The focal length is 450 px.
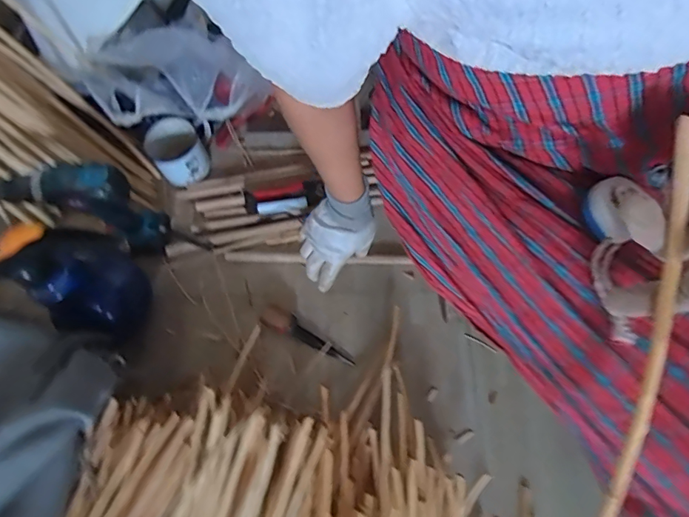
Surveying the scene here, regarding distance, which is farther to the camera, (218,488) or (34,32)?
(34,32)

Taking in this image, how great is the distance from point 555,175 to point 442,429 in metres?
0.432

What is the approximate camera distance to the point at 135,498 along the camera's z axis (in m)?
0.531

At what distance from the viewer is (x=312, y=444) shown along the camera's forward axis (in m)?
0.594

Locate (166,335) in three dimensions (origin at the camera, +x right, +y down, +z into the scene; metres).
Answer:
(-0.295, 0.128, 0.738)

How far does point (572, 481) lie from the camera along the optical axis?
0.626 m

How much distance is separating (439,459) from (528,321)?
29.6cm

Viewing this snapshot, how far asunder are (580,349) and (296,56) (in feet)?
0.963

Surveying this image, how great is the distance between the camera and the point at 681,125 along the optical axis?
0.886 feet

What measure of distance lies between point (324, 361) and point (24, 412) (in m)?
0.386

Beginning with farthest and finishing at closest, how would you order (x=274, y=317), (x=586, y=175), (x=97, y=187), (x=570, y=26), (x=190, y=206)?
(x=190, y=206), (x=274, y=317), (x=97, y=187), (x=586, y=175), (x=570, y=26)

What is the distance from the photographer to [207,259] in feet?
2.562

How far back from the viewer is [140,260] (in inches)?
29.78

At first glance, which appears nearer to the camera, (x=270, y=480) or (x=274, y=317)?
(x=270, y=480)

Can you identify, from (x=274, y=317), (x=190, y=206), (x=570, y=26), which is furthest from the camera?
(x=190, y=206)

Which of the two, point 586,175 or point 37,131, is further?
point 37,131

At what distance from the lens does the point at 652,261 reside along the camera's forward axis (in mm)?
349

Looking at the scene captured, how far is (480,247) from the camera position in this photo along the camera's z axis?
1.277 feet

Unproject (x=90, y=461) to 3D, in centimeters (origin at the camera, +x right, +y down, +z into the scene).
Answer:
(-30.3, 24.2, 53.4)

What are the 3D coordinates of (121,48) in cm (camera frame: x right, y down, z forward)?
(-33.6, -31.7, 67.4)

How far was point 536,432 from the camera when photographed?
665 millimetres

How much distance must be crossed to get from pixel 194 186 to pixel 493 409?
636mm

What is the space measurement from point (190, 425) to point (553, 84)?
534 mm
